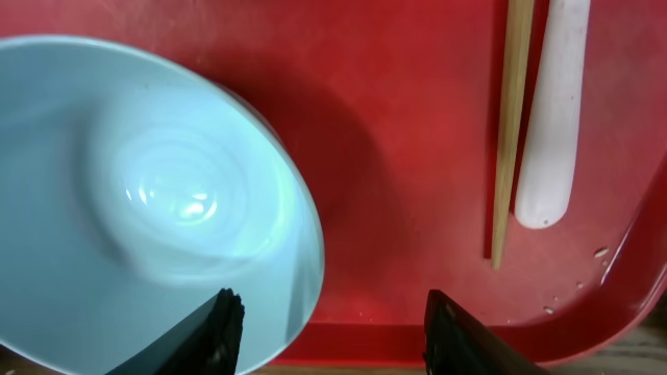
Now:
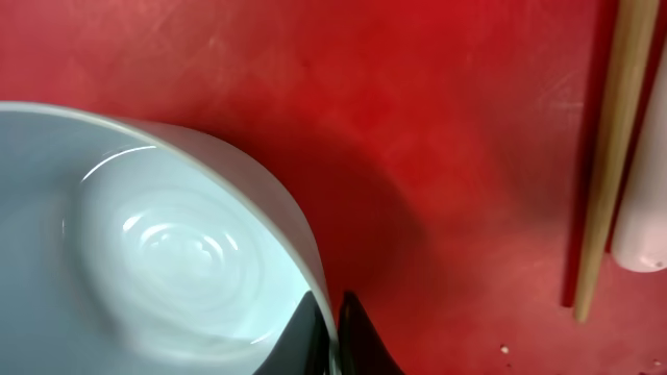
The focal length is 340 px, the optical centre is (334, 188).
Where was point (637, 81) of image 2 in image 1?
[522, 88]
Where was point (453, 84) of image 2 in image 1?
[392, 90]
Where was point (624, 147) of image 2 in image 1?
[517, 136]
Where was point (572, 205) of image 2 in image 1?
[485, 179]
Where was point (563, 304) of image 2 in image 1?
[484, 257]
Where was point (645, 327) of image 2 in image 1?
[544, 271]
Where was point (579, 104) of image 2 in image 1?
[486, 104]
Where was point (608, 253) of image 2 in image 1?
[512, 214]
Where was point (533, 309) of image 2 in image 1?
[461, 260]
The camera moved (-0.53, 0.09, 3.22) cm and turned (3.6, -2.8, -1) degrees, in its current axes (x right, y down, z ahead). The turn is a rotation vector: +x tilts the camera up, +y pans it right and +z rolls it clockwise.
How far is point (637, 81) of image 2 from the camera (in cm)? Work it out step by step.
Same point in image 1: (522, 88)
Lens distortion: small
Without the rotation = (522, 88) rotated by (-3.6, 2.8, 1) degrees = (543, 112)
Parallax in x = 543 − 637 = -94 px
Pixels from centre = 543 − 334 = 209 px
Depth = (focal length × move right − pixels from centre × move ahead) / parallax = (340 × (-0.53) − 209 × 3.22) / (-94) = (-180.2 − 672.98) / (-94) = -853.18 / (-94) = 9.1 cm
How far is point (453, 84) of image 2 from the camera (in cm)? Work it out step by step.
Same point in image 1: (392, 90)
Lens distortion: small
Without the rotation = (392, 90) rotated by (-3.6, 2.8, 1) degrees = (410, 113)
Parallax in x = 410 − 453 = -43 px
Pixels from centre = 410 − 334 = 76 px
Depth = (focal length × move right − pixels from centre × move ahead) / parallax = (340 × (-0.53) − 76 × 3.22) / (-43) = (-180.2 − 244.72) / (-43) = -424.92 / (-43) = 9.9 cm
